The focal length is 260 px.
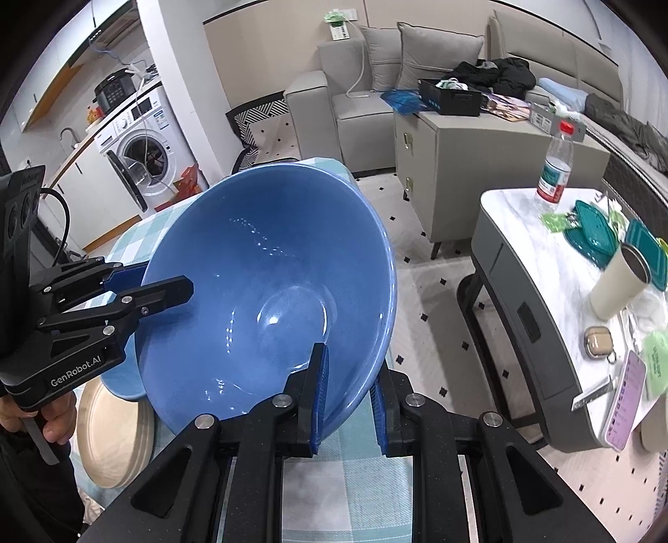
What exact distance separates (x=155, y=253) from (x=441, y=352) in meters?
0.661

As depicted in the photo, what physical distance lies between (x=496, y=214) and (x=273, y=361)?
0.487 metres

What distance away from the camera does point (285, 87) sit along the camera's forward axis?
4.123ft

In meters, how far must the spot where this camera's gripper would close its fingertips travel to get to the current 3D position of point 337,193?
0.088

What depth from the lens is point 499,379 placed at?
0.552m

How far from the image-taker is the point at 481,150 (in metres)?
0.463

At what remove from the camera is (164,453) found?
4.5 cm

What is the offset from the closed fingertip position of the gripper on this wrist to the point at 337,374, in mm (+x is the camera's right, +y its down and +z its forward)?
(-5, 9, 1)

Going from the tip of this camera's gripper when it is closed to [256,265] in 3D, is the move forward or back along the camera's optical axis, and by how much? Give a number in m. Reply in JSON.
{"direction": "forward", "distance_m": 0.048}

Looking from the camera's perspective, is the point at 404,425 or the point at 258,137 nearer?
the point at 404,425

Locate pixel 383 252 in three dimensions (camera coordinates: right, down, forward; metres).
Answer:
(0.016, -0.015, 0.105)

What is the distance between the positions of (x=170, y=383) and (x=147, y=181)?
149.6cm

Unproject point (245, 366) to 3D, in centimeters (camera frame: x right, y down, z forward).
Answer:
(-6.8, 5.3, 15.8)

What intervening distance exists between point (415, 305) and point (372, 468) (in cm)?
59.4

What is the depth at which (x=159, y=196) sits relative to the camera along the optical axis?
46.69 inches

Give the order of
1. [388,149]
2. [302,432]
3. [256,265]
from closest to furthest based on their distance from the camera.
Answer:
1. [302,432]
2. [256,265]
3. [388,149]

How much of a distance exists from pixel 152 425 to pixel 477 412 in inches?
26.18

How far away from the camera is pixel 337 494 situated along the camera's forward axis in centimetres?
16.5

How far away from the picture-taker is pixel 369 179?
114.1cm

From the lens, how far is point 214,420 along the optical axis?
0.062 metres

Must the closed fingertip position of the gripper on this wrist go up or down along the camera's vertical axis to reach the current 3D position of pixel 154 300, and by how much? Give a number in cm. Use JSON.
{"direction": "up", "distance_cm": 3.0}

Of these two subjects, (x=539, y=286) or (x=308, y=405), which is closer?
(x=308, y=405)

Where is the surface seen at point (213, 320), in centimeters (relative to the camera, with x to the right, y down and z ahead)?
(-9.4, 2.3, 16.4)

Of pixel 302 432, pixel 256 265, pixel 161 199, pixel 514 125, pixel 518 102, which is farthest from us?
pixel 161 199

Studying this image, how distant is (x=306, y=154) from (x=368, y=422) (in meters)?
1.100

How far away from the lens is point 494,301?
0.493 m

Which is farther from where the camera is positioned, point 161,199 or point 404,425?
point 161,199
